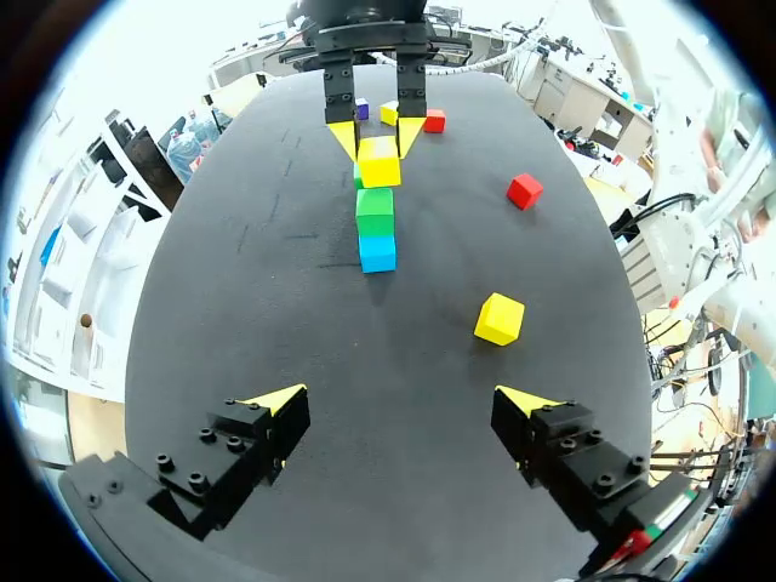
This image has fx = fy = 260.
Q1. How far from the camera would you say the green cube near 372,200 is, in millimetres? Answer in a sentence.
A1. The green cube near 372,200 lies at roughly 196 mm from the camera.

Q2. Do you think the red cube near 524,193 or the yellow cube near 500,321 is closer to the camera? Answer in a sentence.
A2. Measured from the camera, the closer of the red cube near 524,193 and the yellow cube near 500,321 is the yellow cube.

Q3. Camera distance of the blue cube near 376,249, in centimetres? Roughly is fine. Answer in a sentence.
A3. The z-distance from the camera to the blue cube near 376,249 is 21 cm.

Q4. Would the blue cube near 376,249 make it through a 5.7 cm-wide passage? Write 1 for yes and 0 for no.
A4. 1

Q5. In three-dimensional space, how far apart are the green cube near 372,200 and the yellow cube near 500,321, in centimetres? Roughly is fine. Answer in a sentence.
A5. The green cube near 372,200 and the yellow cube near 500,321 sit about 14 cm from each other.

